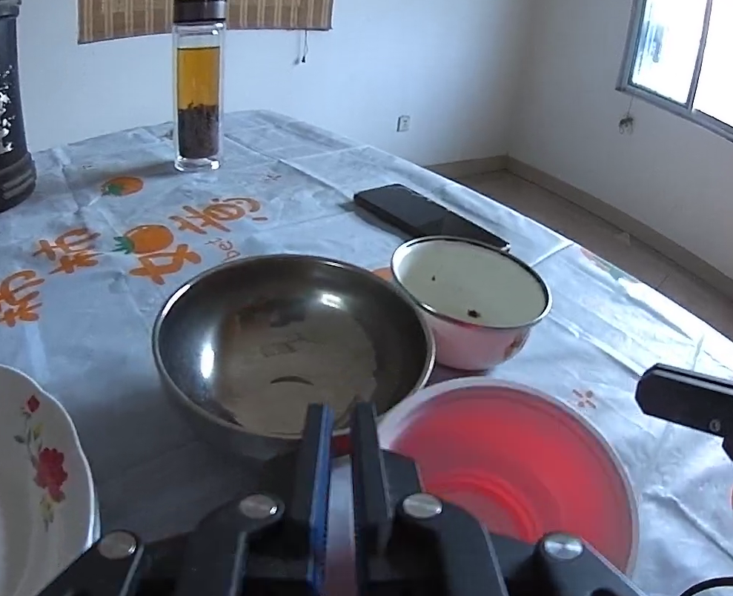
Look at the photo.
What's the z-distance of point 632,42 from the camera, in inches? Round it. 93 in.
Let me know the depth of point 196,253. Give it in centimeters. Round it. 36 cm.
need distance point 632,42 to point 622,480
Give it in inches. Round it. 132 in.
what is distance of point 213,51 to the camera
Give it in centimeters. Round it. 45 cm.
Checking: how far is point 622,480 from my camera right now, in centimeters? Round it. 14 cm.
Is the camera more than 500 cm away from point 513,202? Nope.
